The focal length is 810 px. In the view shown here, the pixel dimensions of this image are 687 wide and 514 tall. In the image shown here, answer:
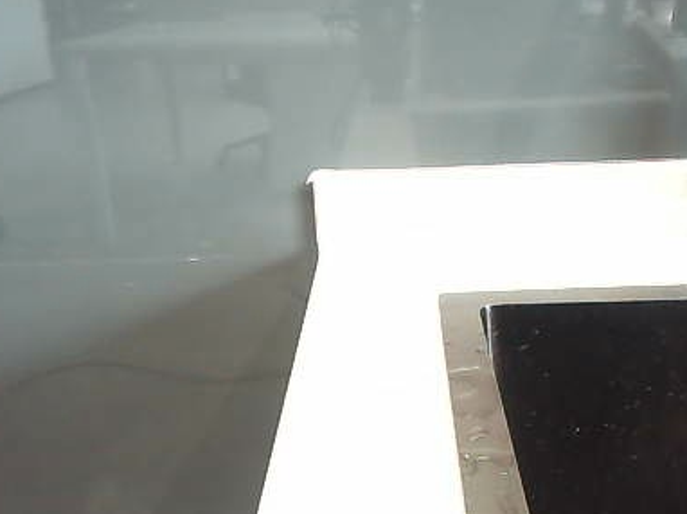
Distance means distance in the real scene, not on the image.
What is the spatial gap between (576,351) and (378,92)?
23.7cm

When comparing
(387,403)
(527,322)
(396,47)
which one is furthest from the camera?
(396,47)

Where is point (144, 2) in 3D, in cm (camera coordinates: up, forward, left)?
(17.4, 57.8, 13.6)

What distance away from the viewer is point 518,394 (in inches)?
19.49

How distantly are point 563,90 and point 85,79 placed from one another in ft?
1.124

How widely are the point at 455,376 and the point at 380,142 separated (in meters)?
0.252

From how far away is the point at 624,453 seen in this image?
499 mm

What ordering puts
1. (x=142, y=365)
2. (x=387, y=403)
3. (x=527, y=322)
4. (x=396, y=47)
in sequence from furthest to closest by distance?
(x=142, y=365) > (x=396, y=47) > (x=527, y=322) > (x=387, y=403)

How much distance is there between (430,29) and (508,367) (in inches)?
9.74

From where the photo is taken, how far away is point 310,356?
43.5 cm

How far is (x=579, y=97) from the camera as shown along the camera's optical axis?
0.593 meters

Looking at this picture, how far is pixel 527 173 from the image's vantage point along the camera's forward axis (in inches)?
23.40

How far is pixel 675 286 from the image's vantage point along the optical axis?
502mm

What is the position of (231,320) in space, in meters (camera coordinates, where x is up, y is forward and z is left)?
(-0.051, 0.656, 0.089)

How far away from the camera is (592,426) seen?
0.497 meters

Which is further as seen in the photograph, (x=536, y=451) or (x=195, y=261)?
(x=195, y=261)

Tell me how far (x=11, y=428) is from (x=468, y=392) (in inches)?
18.14

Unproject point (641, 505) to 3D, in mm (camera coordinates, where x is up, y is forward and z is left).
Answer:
(-159, 507, -190)

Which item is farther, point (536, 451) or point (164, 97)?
point (164, 97)

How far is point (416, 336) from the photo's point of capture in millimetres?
449

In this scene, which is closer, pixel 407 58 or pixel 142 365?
pixel 407 58

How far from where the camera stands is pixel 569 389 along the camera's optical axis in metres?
0.493

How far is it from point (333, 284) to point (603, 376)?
0.181m
